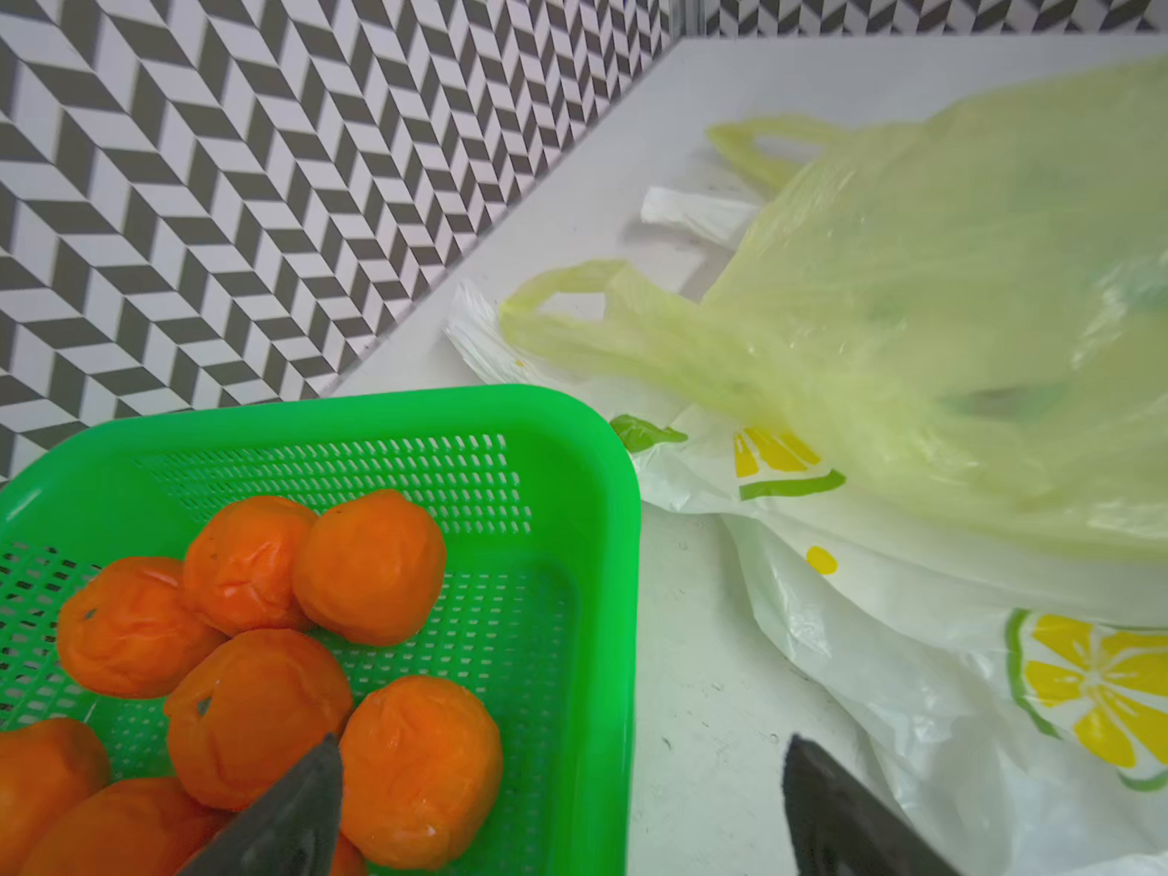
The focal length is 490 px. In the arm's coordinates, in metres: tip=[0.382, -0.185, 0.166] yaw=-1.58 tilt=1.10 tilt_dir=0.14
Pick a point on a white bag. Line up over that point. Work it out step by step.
White bag: at (1010, 664)
Spot straight below the gripper: (590, 777)
Offset right in the picture ~ 0.135 m
Offset up in the picture ~ 0.030 m
Picture right, in the arm's axes = (cos(yaw), sin(yaw)) = (cos(-1.58), sin(-1.58)) = (-0.009, -1.000)
Picture up, in the arm's axes = (-sin(yaw), cos(yaw)) = (1.000, -0.009)
Move = offset right * picture right + offset up * picture up = 0.135 * (-0.009, -1.000) + 0.030 * (1.000, -0.009) = (0.029, -0.135) m
Goal = tip + move = (0.382, -0.185) + (0.029, -0.135) = (0.411, -0.320) m
Length of the move = sqrt(0.029**2 + (-0.135)**2) = 0.138 m
Lined up already (within 0.02 m)? 0.138 >= 0.02, so no
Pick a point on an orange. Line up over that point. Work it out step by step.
Orange: at (372, 553)
Spot straight below the gripper: (590, 777)
Offset right in the picture ~ -0.099 m
Offset up in the picture ~ 0.087 m
Picture right, in the arm's axes = (cos(yaw), sin(yaw)) = (cos(-1.58), sin(-1.58)) = (-0.009, -1.000)
Picture up, in the arm's axes = (-sin(yaw), cos(yaw)) = (1.000, -0.009)
Move = offset right * picture right + offset up * picture up = -0.099 * (-0.009, -1.000) + 0.087 * (1.000, -0.009) = (0.088, 0.098) m
Goal = tip + move = (0.382, -0.185) + (0.088, 0.098) = (0.470, -0.087) m
Length of the move = sqrt(0.088**2 + 0.098**2) = 0.132 m
Lined up already (within 0.02 m)? 0.132 >= 0.02, so no
